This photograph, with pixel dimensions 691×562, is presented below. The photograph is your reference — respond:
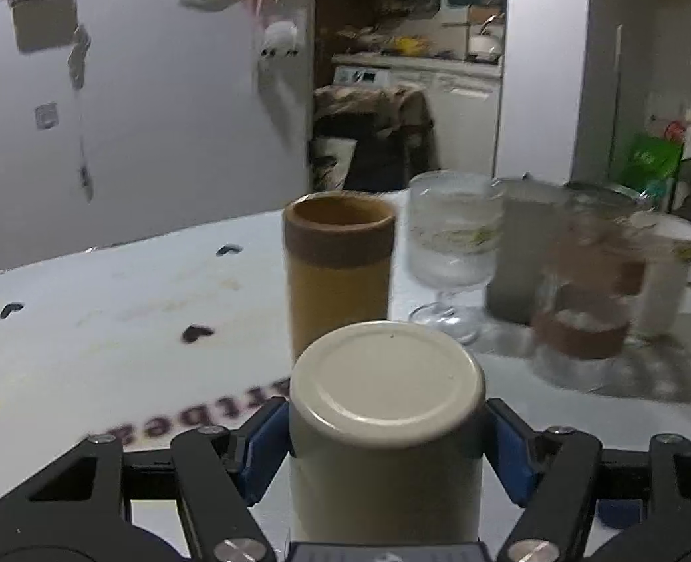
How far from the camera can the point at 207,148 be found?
3.854ft

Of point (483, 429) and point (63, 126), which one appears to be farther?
point (63, 126)

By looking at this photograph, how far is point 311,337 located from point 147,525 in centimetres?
15.8

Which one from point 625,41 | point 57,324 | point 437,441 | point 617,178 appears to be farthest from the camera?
point 617,178

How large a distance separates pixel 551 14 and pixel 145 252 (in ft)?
5.95

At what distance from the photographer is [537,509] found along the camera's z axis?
0.226ft

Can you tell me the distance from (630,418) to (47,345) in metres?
0.47

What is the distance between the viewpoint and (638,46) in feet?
5.45

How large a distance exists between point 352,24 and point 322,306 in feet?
11.72

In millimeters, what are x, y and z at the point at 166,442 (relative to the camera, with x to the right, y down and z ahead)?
(-114, 101, 287)

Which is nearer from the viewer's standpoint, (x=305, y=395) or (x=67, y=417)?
(x=305, y=395)

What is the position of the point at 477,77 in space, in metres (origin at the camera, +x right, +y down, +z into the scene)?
(0.605, -0.957, 2.124)

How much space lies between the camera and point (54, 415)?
0.30m

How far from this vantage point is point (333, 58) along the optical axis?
3.30 m

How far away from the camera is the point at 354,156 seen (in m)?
1.42

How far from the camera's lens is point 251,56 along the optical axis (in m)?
1.12

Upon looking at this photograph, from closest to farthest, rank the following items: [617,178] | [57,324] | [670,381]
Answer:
1. [670,381]
2. [57,324]
3. [617,178]

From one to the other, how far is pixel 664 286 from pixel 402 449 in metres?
0.35

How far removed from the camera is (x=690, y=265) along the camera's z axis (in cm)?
34.4

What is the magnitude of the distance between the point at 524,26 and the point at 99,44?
1636 mm

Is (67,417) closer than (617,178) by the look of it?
Yes

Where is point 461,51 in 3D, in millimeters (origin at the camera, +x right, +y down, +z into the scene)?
(664, -1356, 2641)

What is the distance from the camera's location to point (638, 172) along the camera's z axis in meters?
1.78
